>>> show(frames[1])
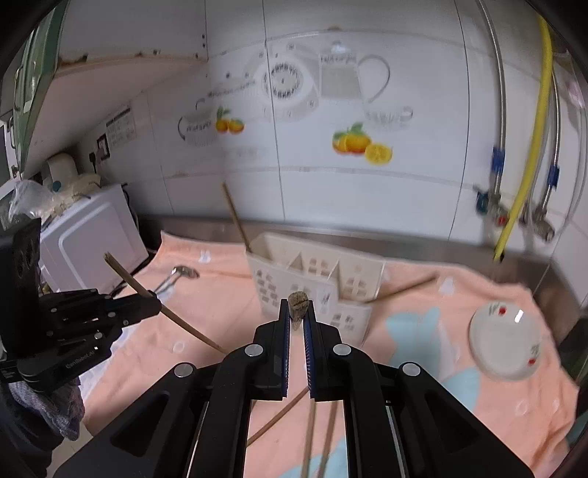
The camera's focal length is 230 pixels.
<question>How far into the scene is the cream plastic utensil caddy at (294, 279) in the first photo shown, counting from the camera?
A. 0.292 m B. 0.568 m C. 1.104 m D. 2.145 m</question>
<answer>A</answer>
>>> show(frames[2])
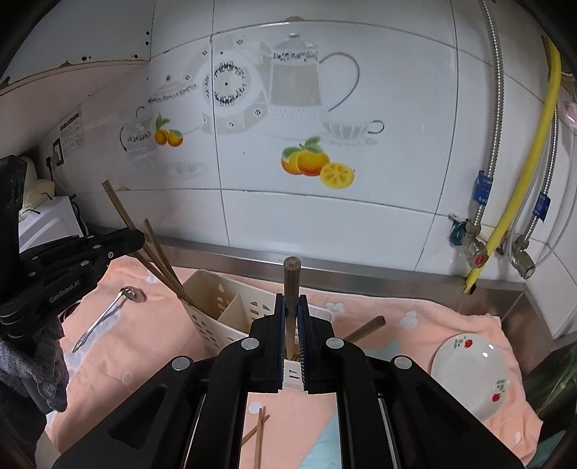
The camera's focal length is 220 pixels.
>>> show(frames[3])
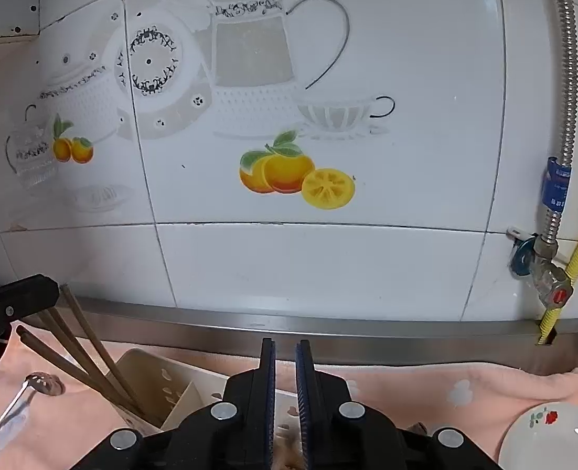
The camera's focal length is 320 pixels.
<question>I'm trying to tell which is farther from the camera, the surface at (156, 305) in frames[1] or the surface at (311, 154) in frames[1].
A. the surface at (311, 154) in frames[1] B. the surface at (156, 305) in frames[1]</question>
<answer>A</answer>
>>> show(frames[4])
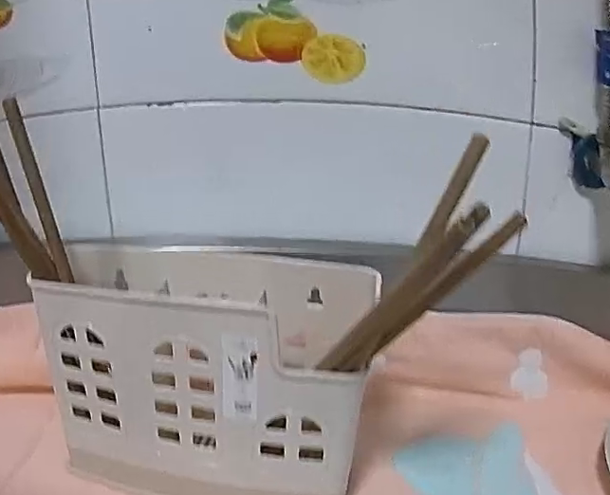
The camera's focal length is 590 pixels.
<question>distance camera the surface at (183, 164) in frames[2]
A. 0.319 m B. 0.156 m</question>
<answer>A</answer>
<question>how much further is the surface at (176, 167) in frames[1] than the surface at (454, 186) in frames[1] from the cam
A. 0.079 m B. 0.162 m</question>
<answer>B</answer>
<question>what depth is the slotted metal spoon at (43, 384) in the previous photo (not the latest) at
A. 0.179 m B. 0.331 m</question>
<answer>B</answer>
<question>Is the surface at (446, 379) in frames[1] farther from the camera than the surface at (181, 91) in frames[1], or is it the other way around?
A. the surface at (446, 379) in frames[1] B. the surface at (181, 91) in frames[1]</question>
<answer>B</answer>
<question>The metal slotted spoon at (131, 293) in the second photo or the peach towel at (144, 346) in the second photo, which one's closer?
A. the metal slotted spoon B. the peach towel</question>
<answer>B</answer>
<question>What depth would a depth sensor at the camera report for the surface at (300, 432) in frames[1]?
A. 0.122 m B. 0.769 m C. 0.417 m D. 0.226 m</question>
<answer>D</answer>
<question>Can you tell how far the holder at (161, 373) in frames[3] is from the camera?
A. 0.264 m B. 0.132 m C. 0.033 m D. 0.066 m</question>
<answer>A</answer>
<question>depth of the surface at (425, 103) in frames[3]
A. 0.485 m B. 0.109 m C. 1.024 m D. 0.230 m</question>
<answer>D</answer>
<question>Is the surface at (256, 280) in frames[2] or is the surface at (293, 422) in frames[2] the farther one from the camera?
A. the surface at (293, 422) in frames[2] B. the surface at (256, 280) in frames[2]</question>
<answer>B</answer>
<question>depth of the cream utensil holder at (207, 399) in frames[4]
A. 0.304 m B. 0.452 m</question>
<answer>A</answer>
